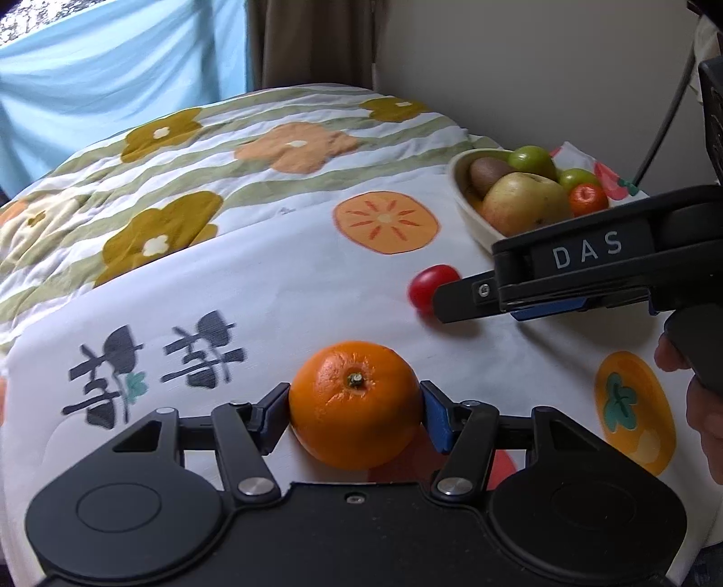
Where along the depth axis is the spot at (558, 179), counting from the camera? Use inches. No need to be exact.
It's roughly 11in from the lens.
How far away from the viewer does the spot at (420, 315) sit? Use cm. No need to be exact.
21cm or so.
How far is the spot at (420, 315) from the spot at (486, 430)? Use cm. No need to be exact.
Looks like 13cm.
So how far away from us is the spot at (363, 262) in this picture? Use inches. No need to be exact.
Approximately 9in.
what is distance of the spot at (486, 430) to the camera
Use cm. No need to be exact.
It's about 9cm away.
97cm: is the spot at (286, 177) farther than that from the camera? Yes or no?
no
